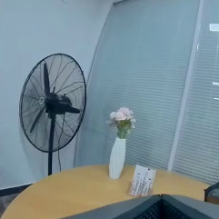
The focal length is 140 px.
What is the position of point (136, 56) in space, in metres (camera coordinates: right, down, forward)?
(0.228, -0.492, 1.242)

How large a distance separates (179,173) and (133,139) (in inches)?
18.64

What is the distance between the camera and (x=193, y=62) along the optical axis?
2.827 feet

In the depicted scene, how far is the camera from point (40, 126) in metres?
1.255

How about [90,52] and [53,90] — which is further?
[90,52]

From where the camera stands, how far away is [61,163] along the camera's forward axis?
1619 millimetres

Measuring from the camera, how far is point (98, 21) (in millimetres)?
1741

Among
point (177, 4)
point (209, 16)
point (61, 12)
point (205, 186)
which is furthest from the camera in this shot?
point (61, 12)

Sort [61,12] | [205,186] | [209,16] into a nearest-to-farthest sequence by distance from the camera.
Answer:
[205,186], [209,16], [61,12]

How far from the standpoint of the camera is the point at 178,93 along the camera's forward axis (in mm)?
913

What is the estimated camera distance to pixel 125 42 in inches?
54.02

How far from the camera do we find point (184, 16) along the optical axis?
972 millimetres

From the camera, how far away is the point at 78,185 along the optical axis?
1.948 feet

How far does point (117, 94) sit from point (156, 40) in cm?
60.4

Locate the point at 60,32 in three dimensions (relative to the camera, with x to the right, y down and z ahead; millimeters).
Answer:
(-605, -870, 1577)

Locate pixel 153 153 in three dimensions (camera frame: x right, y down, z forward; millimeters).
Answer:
(320, 338, 988)

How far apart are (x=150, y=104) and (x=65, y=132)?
27.95 inches

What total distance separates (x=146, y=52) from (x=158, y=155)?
89.4 centimetres

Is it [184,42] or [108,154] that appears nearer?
[184,42]

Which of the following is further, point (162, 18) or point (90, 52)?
point (90, 52)

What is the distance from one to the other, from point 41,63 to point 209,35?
56.48 inches

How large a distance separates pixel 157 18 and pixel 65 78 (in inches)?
38.78

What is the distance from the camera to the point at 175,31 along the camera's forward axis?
100.6cm
